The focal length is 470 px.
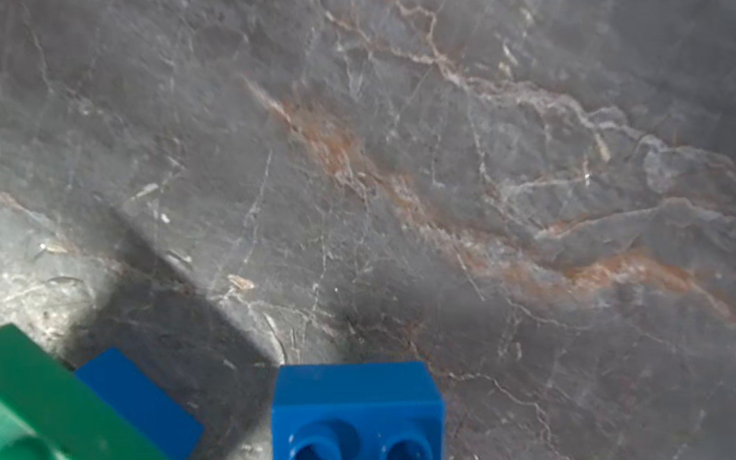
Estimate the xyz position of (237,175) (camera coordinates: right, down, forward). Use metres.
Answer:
(-0.033, -0.012, 0.116)

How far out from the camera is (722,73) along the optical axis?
122 millimetres

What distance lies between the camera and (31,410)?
81 millimetres

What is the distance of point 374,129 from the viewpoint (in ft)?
0.39

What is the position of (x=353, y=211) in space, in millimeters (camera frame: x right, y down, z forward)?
(-4, -4, 118)

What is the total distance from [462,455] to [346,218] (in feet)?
0.22

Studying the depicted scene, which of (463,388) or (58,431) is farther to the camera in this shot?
(463,388)

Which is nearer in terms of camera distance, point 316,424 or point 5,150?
point 316,424

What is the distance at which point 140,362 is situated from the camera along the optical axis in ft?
0.38

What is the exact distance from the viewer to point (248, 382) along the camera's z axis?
119 mm

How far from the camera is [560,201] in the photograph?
12.1 centimetres

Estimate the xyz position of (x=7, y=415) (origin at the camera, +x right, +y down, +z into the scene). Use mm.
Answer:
(-65, 31, 78)

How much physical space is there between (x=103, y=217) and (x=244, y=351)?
4.7 cm

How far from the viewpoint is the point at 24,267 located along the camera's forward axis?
11.4cm

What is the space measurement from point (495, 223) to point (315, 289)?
4.8 cm

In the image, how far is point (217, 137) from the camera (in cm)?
11.5

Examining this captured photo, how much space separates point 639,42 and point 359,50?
6.7 cm

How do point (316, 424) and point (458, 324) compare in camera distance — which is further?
point (458, 324)

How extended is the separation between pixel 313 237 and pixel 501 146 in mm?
51

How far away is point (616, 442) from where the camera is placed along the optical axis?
0.12m

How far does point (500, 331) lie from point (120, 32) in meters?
0.12
